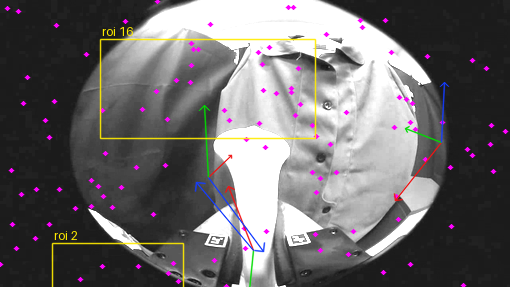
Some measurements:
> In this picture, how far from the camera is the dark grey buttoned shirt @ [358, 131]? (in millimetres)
Around 171 millimeters
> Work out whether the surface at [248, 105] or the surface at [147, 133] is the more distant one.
The surface at [147, 133]
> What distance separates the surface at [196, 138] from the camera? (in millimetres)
Around 695 millimeters
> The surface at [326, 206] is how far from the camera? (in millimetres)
Around 183 millimeters
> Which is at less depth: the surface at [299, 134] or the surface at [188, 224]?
The surface at [299, 134]
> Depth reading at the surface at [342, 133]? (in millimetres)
Around 182 millimeters
